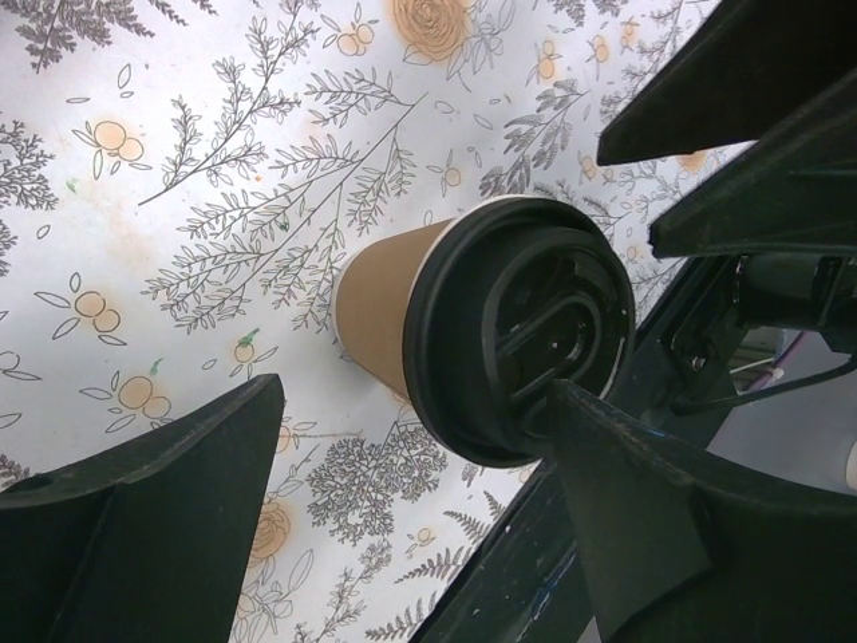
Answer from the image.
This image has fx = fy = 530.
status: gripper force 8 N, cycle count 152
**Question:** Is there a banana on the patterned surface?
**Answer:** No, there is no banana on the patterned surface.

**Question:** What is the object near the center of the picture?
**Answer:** It is a brown paper coffee cup with a lid, tilted toward the camera.

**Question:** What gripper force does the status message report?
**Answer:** 8 N

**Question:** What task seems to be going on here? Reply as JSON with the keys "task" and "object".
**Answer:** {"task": "reaching to grasp or release", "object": "cup"}

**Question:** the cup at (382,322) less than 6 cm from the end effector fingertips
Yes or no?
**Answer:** Yes

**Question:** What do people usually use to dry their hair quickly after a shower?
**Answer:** A hair dryer

